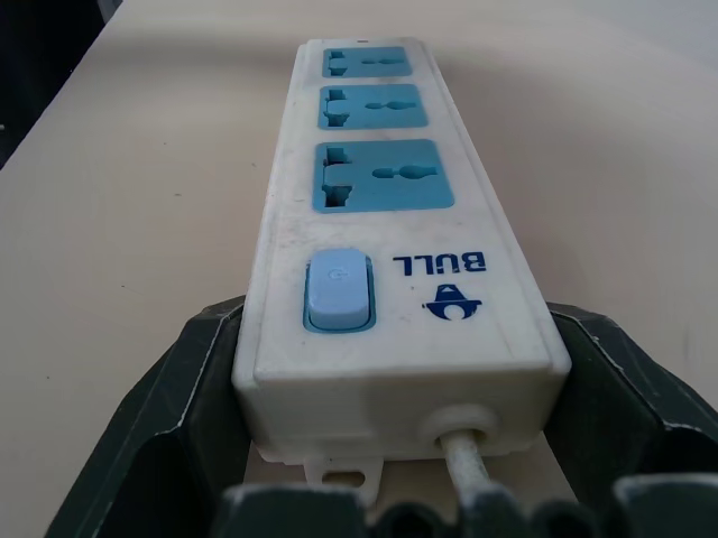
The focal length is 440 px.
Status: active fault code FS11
Input: Camera-to-surface at (x=632, y=385) range? Roughly is fine. Tell me briefly.
Output: 6 cm, roughly.
Input: How far off is the light-blue switch @ (x=337, y=288) from whoever took this picture? Roughly is fine. Tell me briefly.
Output: 7 cm.
Input: In terms of distance from the camera, by what margin does the surface at (x=319, y=87) exceed the surface at (x=467, y=314)? Roughly is fine. Tell me briefly.
Output: Around 7 cm, I think.
Input: Of the surface at (x=300, y=66) and the surface at (x=301, y=424), which has the smaller depth? Tell me briefly.
Output: Looks like the surface at (x=301, y=424).
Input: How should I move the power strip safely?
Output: Hold it by its plastic body rather than pulling on the cord, and keep it dry.
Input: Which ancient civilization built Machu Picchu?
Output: The Inca built Machu Picchu in the 15th century.
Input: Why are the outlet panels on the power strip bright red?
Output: They aren't red; the outlet panels are blue.
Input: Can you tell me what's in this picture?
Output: A white power strip with blue sockets and a rocker switch sits between dark gripper fingers above a pale, plain surface.
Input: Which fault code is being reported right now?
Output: The fault code is FS11.
